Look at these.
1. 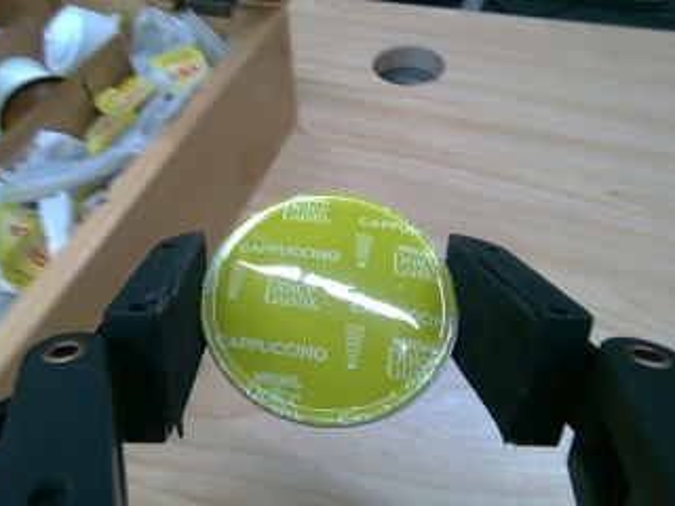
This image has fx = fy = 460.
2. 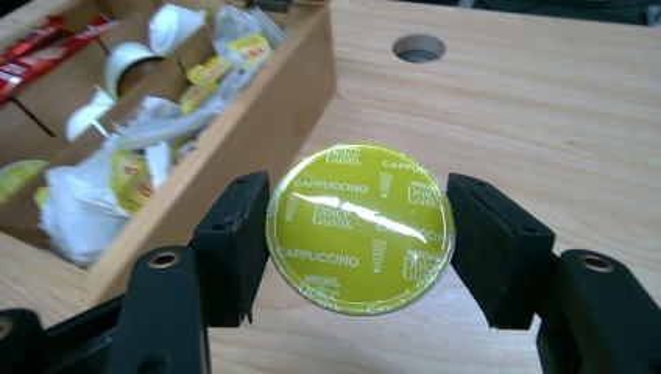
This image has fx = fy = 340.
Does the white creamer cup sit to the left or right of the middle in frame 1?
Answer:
left
